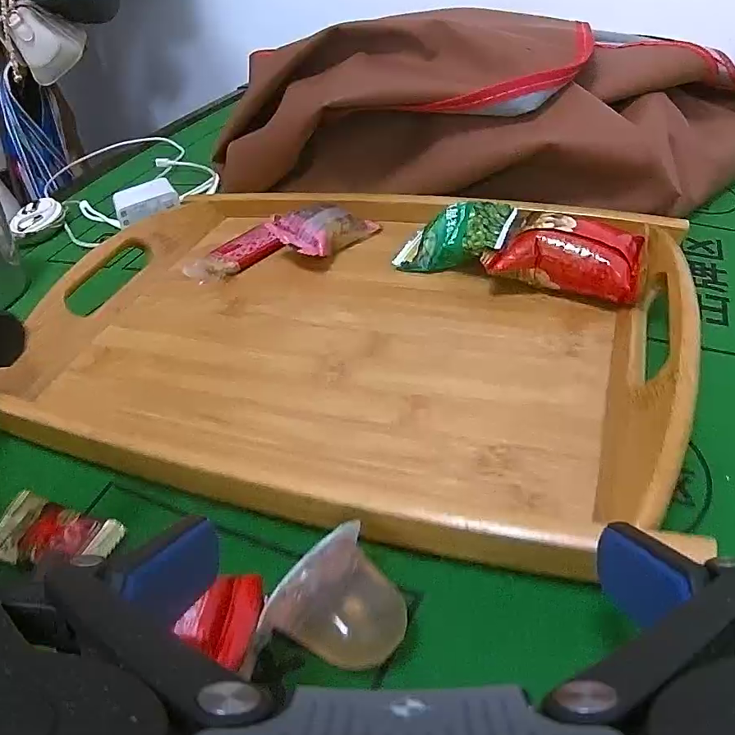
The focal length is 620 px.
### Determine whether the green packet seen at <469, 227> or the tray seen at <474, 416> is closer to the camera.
the tray

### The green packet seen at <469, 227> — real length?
79 millimetres

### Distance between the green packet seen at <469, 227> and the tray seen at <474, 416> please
126 millimetres

